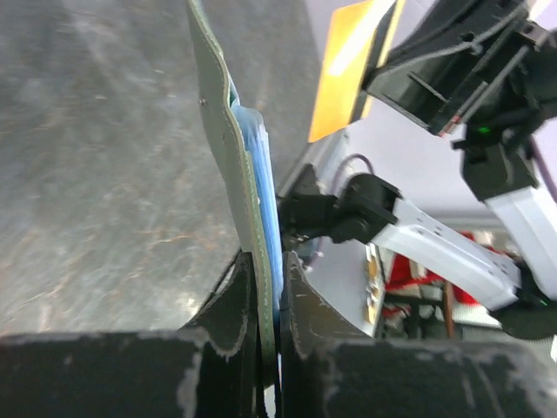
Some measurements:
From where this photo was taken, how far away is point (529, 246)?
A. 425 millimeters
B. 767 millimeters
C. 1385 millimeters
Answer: A. 425 millimeters
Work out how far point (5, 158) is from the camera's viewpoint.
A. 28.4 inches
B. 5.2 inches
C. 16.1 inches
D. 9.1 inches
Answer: D. 9.1 inches
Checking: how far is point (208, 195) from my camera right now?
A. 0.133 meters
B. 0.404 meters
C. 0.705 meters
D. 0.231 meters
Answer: B. 0.404 meters
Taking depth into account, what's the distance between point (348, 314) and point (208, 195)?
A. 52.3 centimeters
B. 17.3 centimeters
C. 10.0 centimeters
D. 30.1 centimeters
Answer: A. 52.3 centimeters
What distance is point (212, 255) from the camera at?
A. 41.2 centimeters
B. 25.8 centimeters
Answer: A. 41.2 centimeters
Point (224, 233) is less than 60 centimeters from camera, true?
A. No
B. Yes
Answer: B. Yes
